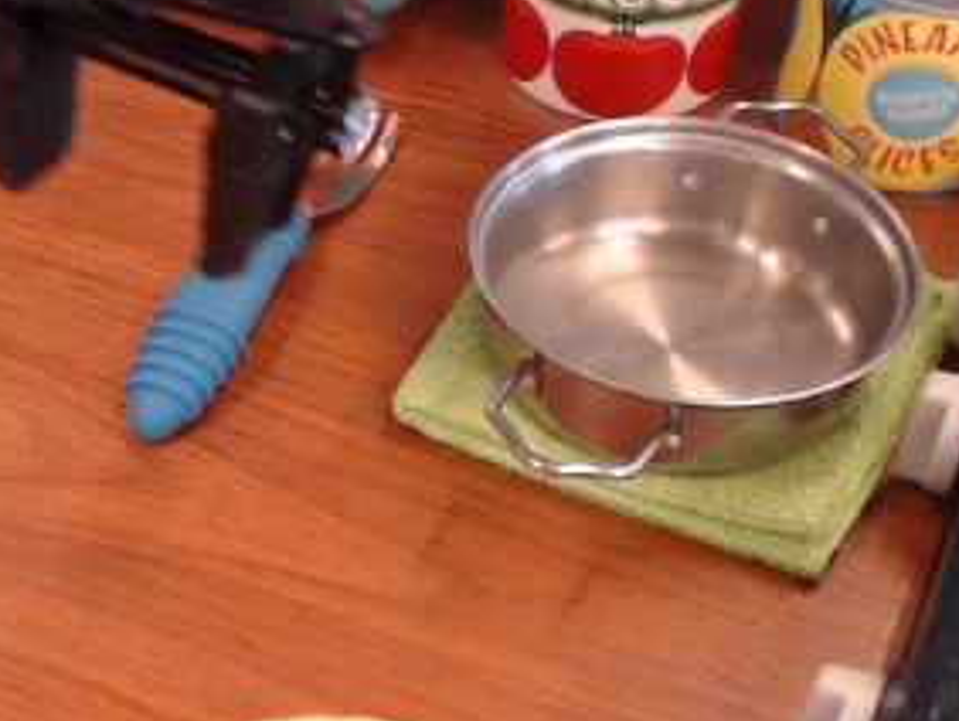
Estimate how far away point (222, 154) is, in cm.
41.5
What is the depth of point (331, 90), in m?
0.406
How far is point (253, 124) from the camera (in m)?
0.406
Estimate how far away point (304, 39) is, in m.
0.395
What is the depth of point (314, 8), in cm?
39.8
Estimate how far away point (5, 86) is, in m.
0.438
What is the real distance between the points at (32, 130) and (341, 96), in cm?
8.1
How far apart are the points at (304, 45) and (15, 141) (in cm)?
7.4
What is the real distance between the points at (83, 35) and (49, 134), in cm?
3.8
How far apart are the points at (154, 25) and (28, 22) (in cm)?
2.7
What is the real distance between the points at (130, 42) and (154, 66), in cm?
0.7
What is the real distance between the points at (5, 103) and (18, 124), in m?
0.008
